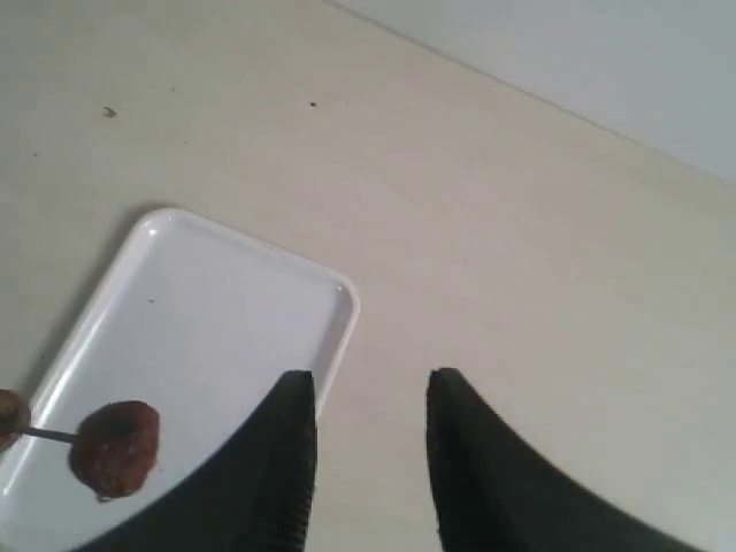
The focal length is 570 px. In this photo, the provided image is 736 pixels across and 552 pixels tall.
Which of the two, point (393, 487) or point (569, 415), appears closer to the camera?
point (393, 487)

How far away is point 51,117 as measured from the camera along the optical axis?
0.482m

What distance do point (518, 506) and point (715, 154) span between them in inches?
22.98

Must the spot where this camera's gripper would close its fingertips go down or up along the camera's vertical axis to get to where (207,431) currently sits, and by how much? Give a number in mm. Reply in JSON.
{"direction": "down", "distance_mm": 100}

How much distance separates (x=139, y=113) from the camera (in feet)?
1.625

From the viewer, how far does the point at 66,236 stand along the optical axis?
1.490 ft

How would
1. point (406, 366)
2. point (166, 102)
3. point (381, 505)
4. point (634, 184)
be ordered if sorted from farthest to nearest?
point (634, 184)
point (166, 102)
point (406, 366)
point (381, 505)

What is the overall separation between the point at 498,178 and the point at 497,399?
201mm

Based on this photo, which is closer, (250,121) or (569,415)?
(569,415)

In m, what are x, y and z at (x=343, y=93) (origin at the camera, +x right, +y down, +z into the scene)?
(-0.021, -0.150, 0.532)

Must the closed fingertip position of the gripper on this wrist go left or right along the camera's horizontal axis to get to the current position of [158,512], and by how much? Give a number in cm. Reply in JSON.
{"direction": "left", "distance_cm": 2.7}

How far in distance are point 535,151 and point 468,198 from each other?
88 millimetres

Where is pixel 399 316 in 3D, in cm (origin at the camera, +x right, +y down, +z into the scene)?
(2.8, 5.3, 47.6)

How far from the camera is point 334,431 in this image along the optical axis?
0.440m

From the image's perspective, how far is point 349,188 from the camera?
504mm

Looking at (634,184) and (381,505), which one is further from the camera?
(634,184)

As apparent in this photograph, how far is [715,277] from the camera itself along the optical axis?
535 millimetres

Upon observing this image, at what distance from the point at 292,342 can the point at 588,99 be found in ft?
1.180

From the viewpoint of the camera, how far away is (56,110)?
485 mm

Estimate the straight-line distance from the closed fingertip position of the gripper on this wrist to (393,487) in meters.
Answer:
0.348

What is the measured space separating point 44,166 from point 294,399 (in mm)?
456

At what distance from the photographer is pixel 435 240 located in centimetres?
50.1

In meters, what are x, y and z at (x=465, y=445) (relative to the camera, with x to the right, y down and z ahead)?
(0.015, 0.029, 0.086)

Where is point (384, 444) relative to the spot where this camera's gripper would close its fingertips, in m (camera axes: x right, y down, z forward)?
(0.013, 0.115, 0.324)

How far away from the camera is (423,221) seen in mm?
505

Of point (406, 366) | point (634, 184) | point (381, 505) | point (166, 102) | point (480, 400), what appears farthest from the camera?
point (634, 184)

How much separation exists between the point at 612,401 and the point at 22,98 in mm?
561
